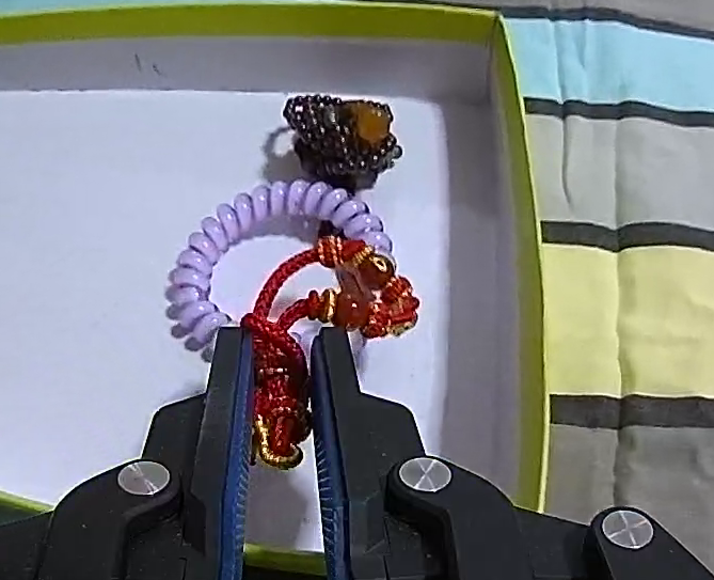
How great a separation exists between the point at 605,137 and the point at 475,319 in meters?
0.08

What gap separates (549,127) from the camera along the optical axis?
0.643ft

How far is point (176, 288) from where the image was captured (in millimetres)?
159

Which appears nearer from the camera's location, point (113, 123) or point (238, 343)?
point (238, 343)

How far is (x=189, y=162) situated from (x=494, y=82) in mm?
94

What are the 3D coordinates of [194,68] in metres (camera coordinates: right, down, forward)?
(-0.053, -0.073, 0.204)

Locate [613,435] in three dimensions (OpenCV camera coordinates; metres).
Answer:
(0.059, 0.035, 0.141)

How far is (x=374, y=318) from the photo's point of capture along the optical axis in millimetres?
148

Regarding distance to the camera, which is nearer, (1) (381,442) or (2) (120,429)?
(1) (381,442)

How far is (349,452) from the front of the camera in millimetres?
89

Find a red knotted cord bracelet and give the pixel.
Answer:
[352, 297]

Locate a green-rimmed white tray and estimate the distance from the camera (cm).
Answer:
[518, 214], 14.8 cm

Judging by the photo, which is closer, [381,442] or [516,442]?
[381,442]

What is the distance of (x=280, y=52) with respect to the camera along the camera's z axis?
0.646ft

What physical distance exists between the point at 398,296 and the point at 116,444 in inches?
2.89

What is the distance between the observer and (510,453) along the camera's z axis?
0.13 m

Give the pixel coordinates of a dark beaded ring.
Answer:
(342, 136)

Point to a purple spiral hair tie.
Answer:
(238, 234)

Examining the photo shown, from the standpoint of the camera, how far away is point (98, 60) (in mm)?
203

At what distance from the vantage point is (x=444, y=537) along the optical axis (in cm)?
7.3

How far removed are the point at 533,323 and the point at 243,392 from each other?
0.192 ft
